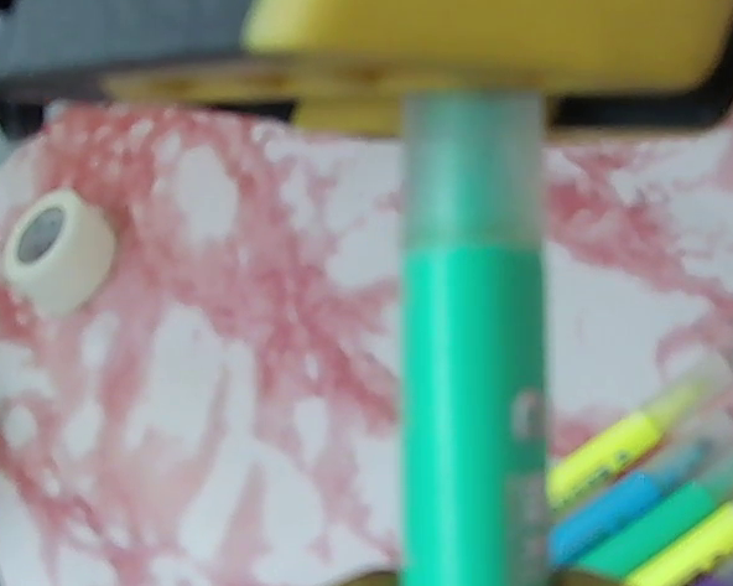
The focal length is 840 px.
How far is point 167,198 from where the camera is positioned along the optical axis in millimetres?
485

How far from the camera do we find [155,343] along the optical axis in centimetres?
42.4

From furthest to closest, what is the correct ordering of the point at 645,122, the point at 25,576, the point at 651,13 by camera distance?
the point at 25,576 > the point at 645,122 > the point at 651,13

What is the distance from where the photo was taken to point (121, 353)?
433 millimetres

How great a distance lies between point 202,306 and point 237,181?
8.2 cm

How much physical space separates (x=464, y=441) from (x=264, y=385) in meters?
0.311

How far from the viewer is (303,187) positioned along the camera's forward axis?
0.436 m

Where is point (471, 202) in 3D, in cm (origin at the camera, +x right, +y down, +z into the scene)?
(0.9, -0.8, 7.2)

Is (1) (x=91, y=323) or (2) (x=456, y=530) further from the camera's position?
(1) (x=91, y=323)

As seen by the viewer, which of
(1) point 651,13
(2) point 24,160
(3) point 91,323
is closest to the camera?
(1) point 651,13

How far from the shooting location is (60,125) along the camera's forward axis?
0.601 m

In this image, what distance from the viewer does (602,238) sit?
34.0cm

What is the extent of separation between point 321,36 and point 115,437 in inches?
14.98

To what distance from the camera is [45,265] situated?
0.450 m

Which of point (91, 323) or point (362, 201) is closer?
point (362, 201)

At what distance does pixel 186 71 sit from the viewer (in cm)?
6.6

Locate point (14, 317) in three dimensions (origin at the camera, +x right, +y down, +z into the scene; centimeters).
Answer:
(-22.9, 2.0, 49.8)

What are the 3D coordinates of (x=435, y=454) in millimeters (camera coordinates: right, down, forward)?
(6, 15, 74)

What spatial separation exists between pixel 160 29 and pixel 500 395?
0.043m

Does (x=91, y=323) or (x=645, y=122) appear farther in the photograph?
(x=91, y=323)

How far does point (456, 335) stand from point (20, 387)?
1.465ft

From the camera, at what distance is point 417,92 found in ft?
0.245

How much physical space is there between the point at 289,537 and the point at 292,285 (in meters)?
0.127
